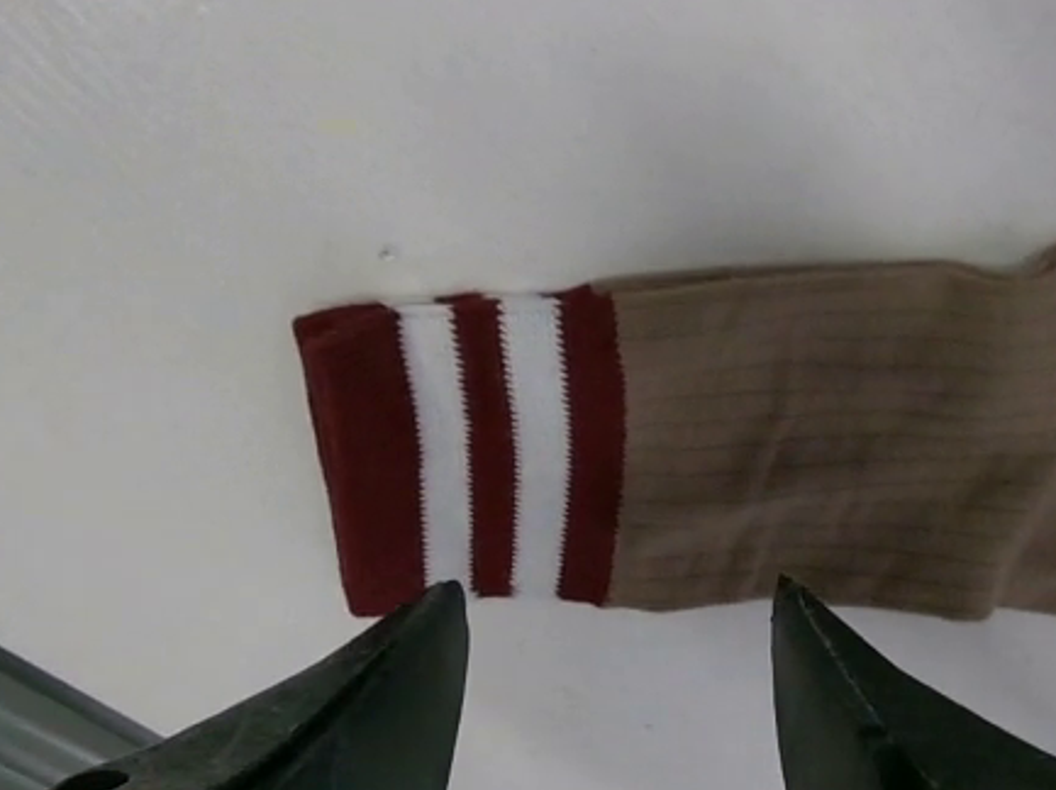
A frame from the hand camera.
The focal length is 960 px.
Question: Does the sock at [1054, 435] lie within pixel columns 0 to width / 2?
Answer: no

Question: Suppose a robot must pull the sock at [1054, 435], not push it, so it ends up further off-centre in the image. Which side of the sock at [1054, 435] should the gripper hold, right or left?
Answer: right

